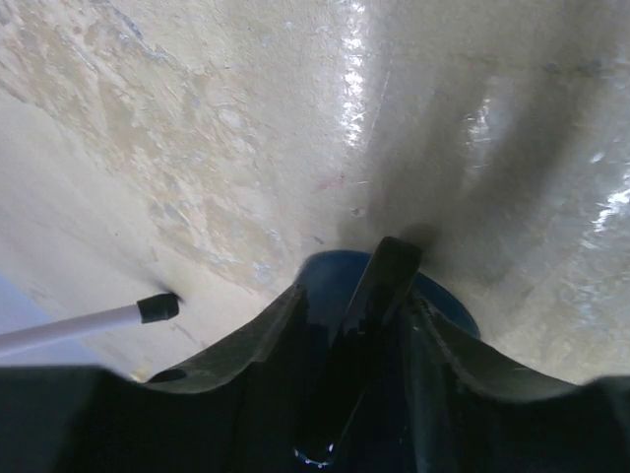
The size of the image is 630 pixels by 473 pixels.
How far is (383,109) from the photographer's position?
0.113 metres

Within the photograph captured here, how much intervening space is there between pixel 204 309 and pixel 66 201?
11.1 cm

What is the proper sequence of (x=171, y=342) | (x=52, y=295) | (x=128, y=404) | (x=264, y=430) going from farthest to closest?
1. (x=52, y=295)
2. (x=171, y=342)
3. (x=264, y=430)
4. (x=128, y=404)

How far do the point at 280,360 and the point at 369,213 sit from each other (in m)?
0.065

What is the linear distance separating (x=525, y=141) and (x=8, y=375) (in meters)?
0.103

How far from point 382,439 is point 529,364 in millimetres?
80

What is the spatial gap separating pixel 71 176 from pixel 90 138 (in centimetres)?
5.6

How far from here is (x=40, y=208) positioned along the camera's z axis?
32.0 cm

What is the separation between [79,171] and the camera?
24.0 centimetres

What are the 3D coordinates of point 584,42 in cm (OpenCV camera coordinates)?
(5.2, -3.8, 7.8)

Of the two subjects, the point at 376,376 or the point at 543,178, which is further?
the point at 376,376

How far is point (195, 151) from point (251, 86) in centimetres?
5.0

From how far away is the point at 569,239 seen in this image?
112mm

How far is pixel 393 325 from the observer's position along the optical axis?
0.132m

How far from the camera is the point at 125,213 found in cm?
25.2

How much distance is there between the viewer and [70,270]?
0.419m

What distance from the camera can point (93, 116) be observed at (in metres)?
0.191

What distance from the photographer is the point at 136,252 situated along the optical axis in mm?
292

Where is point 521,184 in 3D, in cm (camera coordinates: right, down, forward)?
(5.4, -1.4, 10.8)

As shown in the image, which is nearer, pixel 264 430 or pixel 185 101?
pixel 264 430

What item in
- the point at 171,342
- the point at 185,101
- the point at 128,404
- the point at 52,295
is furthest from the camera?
the point at 52,295

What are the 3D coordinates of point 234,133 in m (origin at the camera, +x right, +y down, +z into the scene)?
(-0.027, -0.036, 0.152)

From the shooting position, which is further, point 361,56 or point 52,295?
point 52,295
